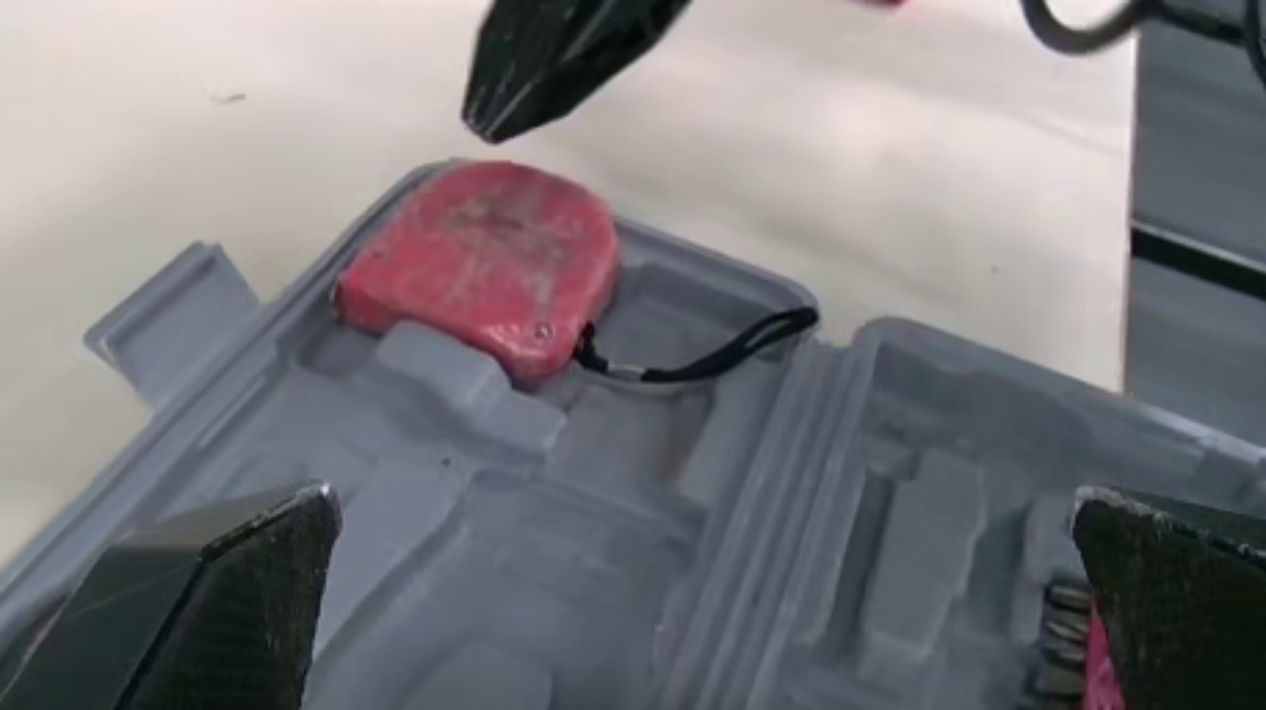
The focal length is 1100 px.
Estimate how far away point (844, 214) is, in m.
0.358
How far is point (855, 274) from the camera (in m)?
0.334
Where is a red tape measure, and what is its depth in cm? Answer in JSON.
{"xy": [479, 266], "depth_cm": 27.5}
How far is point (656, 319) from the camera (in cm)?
29.0
